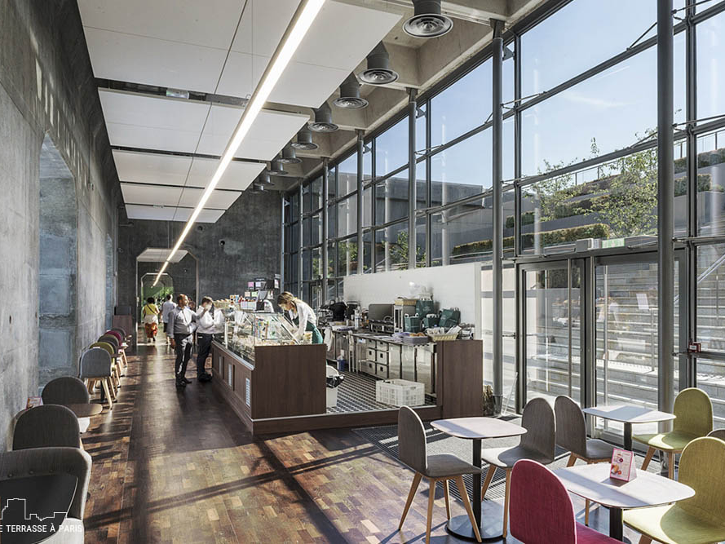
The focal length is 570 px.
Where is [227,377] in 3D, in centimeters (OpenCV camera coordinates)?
(-203, 158, 869)

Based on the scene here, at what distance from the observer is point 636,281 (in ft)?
19.7

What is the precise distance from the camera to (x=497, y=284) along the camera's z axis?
304 inches

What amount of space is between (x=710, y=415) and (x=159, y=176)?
385 inches

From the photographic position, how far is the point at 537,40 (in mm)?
7509

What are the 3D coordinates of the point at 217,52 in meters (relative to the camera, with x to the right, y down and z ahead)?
(-1.47, -2.22, 5.86)

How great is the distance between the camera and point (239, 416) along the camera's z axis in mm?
7426

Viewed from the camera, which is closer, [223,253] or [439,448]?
[439,448]

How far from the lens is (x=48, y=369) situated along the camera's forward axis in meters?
6.92

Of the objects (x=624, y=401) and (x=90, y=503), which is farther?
(x=624, y=401)

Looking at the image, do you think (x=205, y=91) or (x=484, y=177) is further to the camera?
(x=484, y=177)

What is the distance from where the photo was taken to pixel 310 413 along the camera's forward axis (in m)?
6.86

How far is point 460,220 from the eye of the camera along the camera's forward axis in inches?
359

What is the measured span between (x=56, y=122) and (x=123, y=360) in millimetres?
7235

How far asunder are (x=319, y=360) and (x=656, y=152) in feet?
14.3

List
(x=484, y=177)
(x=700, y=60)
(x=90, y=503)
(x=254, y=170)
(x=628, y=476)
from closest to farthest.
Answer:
(x=628, y=476) < (x=90, y=503) < (x=700, y=60) < (x=484, y=177) < (x=254, y=170)

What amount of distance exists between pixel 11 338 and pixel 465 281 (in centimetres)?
582

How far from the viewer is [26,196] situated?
14.3ft

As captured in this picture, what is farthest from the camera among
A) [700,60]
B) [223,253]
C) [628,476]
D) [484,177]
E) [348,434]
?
[223,253]

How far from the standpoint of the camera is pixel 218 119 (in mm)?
7709

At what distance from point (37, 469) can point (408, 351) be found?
625cm

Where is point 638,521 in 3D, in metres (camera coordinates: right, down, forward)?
(1.48, 1.34, 3.04)

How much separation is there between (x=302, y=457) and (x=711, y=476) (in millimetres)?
3652
